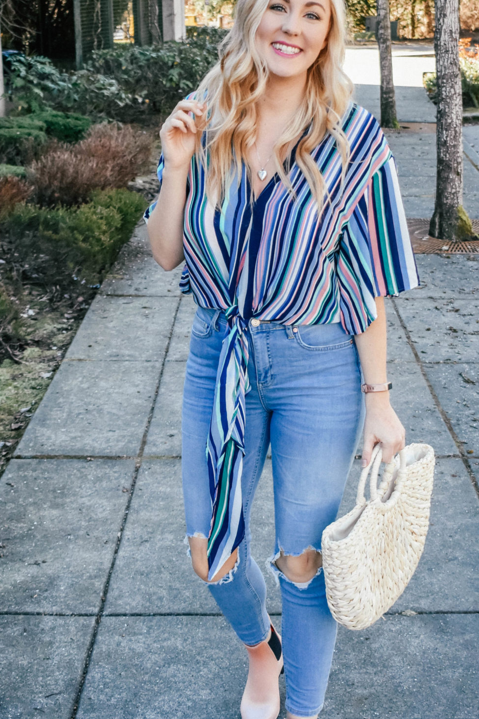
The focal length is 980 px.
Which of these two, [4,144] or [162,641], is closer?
[162,641]

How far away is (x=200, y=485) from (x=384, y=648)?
110 centimetres

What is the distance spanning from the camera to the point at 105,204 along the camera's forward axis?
8.08 m

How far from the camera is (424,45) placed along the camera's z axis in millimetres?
38928

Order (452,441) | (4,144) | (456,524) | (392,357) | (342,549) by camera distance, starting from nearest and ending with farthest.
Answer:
(342,549) < (456,524) < (452,441) < (392,357) < (4,144)

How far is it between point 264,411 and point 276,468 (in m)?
0.15

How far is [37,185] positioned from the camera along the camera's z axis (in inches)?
333

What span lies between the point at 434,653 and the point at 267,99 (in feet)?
6.07

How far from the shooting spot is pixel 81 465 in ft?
14.7

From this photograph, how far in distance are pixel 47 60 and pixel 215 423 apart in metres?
11.2

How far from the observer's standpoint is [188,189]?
249 cm

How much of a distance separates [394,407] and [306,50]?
2.99 m

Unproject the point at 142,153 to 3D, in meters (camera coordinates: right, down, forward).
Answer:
(-1.01, -2.16, 10.15)

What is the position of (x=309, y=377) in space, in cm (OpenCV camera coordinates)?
(17, 4, 240)

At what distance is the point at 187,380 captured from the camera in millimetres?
2595

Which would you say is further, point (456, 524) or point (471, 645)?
point (456, 524)

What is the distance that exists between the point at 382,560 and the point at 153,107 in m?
12.5

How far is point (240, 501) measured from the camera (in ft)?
8.15

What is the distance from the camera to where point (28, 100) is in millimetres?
11741

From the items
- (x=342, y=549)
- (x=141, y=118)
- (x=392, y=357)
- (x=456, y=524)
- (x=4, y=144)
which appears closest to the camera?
(x=342, y=549)

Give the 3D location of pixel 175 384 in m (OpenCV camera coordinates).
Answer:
(-0.35, 0.14, 5.41)

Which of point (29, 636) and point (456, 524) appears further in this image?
point (456, 524)

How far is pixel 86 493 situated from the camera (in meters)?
4.22
